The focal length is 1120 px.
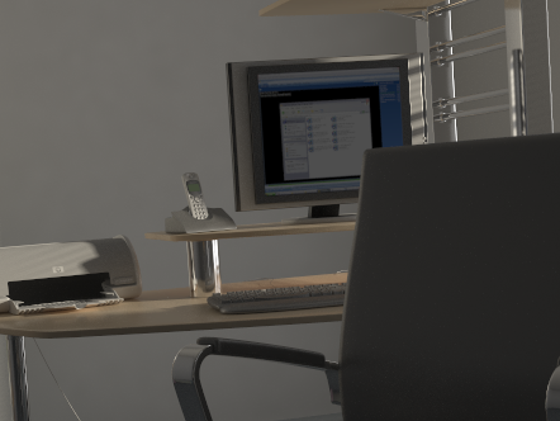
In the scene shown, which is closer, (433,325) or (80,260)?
(433,325)

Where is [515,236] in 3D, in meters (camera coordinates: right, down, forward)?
(0.35, 0.04, 1.70)

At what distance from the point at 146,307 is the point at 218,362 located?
6.38ft

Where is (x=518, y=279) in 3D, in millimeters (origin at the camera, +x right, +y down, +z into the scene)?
(346, 102, 1677)

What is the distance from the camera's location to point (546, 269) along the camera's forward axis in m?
1.66

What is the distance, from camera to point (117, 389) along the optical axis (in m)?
4.35

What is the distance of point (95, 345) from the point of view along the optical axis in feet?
14.2

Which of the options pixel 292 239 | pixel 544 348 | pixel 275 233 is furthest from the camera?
pixel 292 239

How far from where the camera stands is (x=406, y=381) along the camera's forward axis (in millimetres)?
1744

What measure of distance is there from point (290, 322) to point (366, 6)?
1186 millimetres

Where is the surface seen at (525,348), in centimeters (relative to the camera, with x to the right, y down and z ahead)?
(35, 20, 164)

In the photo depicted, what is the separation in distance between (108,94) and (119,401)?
120cm

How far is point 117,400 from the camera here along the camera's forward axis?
4.35 meters

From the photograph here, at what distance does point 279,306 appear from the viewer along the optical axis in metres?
2.35

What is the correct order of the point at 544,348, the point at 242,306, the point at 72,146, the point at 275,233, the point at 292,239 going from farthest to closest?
the point at 292,239, the point at 72,146, the point at 275,233, the point at 242,306, the point at 544,348

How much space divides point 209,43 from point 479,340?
117 inches

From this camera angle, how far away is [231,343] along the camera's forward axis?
160 cm

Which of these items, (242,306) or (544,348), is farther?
(242,306)

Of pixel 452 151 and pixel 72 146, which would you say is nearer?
pixel 452 151

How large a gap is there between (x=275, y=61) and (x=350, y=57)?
198mm

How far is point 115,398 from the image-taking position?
4.35 metres

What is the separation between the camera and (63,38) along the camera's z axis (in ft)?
14.0

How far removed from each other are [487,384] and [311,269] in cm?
297
